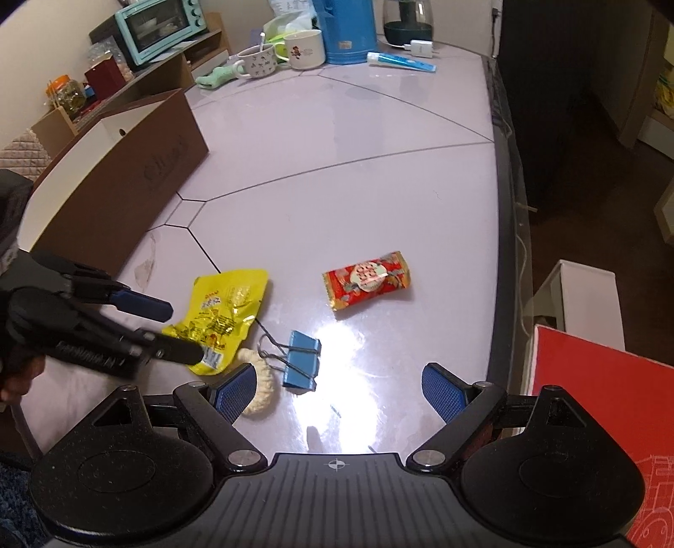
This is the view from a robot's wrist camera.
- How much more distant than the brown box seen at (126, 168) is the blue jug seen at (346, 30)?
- 19.4 cm
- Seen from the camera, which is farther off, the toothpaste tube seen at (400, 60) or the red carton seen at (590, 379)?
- the toothpaste tube
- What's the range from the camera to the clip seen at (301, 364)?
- 23.2 cm
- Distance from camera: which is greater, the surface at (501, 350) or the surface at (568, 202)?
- the surface at (568, 202)
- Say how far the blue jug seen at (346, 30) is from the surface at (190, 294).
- 60.4 cm
